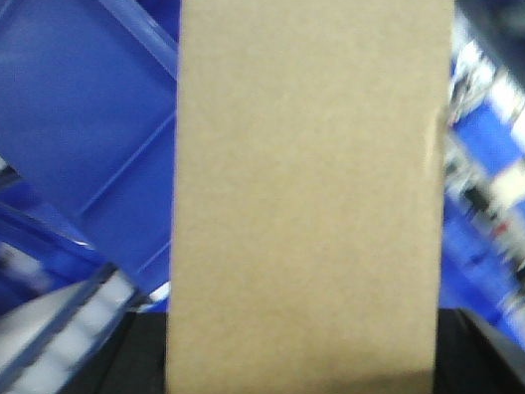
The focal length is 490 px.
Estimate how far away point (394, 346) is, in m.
0.09
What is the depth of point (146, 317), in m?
0.10
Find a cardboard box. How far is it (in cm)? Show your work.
Pixel: (305, 215)
Opposite edges: (174, 218), (441, 230)
Size in pixels = √((441 - 174)² + (230 - 218)²) = 267 px
True size ≈ 5.0 cm
Depth = focal length · true size / size in pixels = 490 · 5.0 / 267 = 9.2 cm
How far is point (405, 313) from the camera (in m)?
0.09
